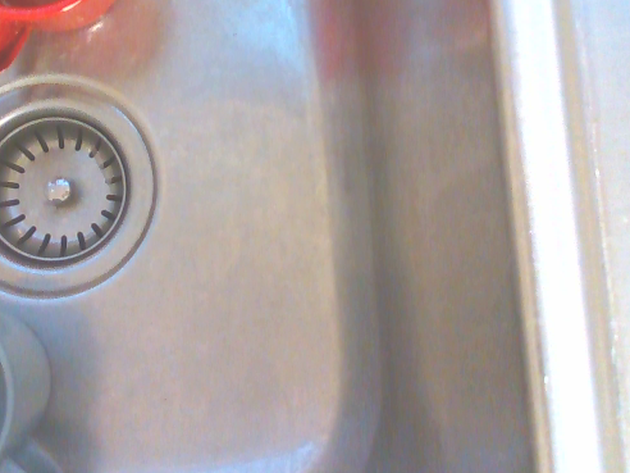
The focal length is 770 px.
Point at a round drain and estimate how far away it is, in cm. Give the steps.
Pixel: (54, 178)
Edges: (49, 118), (59, 261)
Span in the image = √((59 − 49)² + (261 − 118)²) = 143 px
True span ≈ 7.4 cm
Distance = focal length × true span / span in the image = 770 × 7.4 / 143 = 39.8 cm
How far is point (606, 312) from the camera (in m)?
0.21
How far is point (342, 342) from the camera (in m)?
0.39
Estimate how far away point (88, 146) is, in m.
0.40
